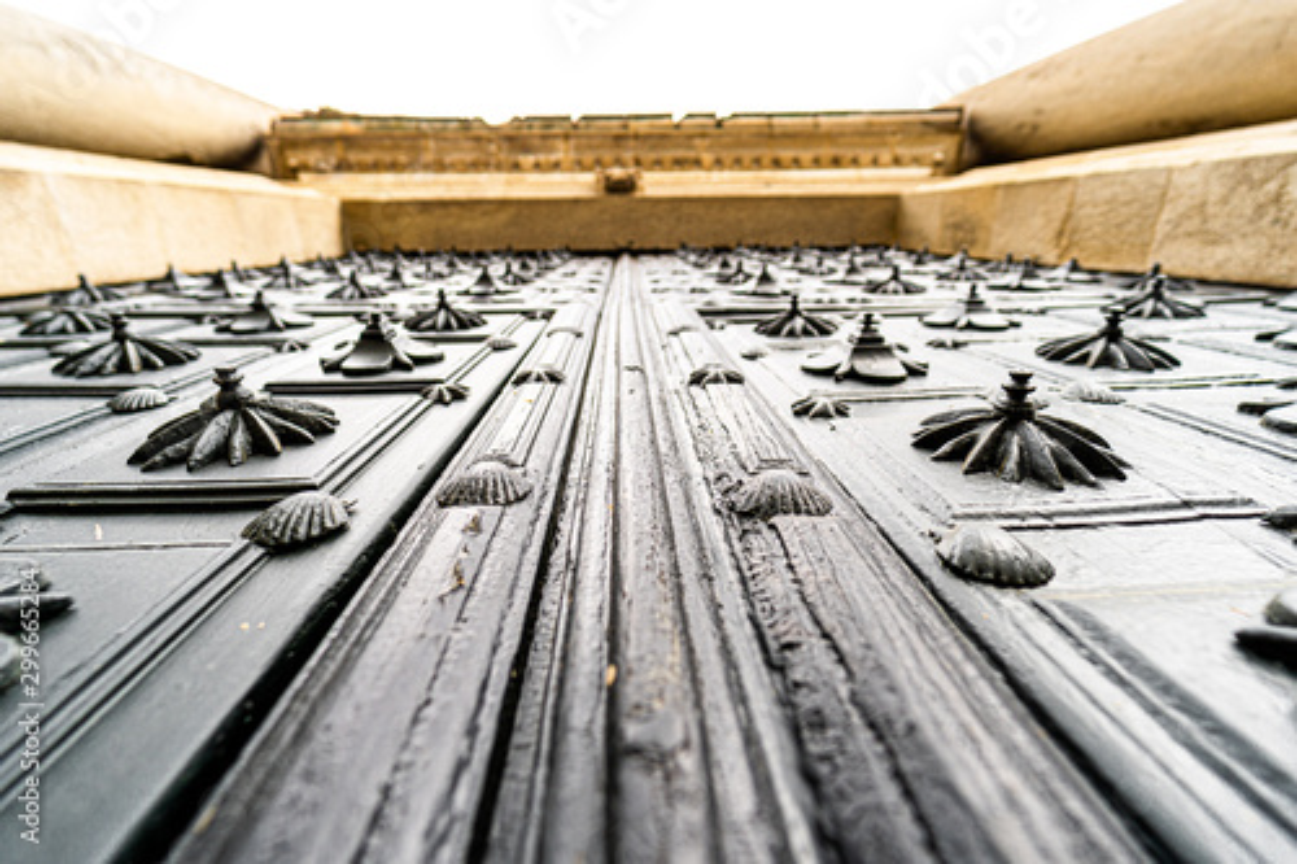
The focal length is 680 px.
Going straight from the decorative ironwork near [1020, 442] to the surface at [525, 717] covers 33.3 cm.
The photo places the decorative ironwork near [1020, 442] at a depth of 41.6 cm.
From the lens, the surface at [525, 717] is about 25.5 cm away.
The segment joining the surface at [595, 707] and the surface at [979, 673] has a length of 15.2 cm.
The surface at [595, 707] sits 25.7 cm from the camera.
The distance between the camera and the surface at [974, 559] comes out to 32.0 cm.
